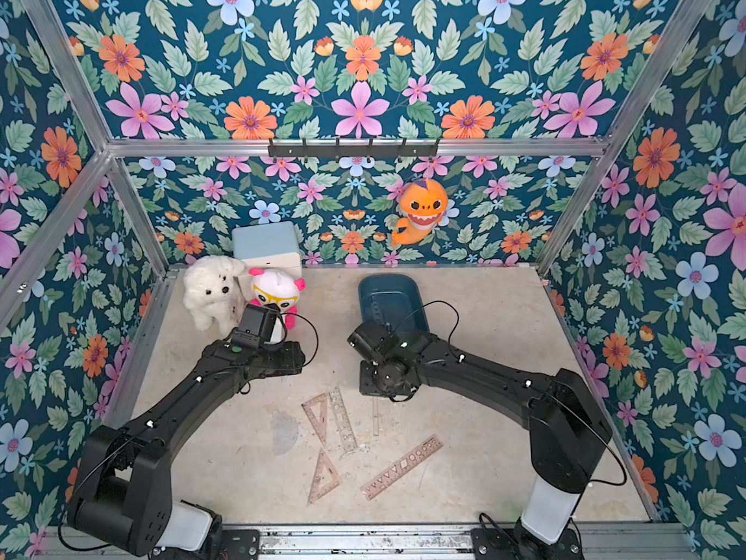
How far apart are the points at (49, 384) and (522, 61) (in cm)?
116.8
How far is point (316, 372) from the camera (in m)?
1.000
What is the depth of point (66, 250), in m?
0.852
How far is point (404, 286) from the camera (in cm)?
111.3
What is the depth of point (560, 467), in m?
0.478
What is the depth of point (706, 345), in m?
0.738
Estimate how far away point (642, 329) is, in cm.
88.6
